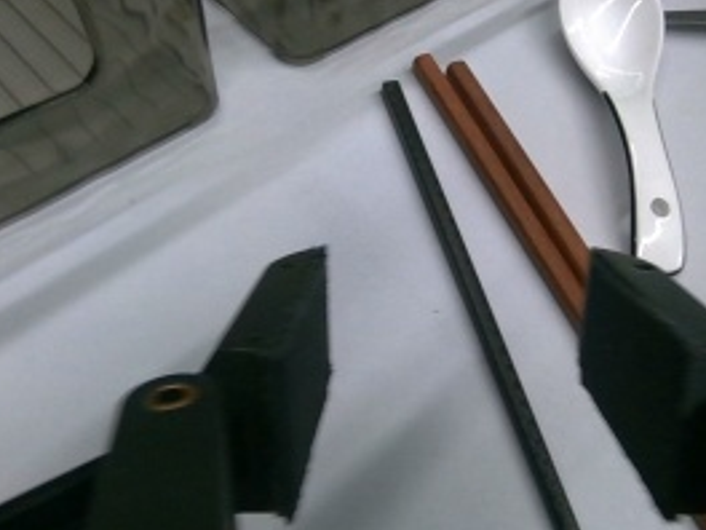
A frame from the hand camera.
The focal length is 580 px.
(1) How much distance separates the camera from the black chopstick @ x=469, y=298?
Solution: 0.163 m
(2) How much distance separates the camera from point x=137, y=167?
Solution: 0.183 m
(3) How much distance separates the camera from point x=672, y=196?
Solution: 0.172 m
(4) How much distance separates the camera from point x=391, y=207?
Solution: 0.180 m
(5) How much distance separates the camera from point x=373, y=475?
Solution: 0.139 m
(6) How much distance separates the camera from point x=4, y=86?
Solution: 0.190 m
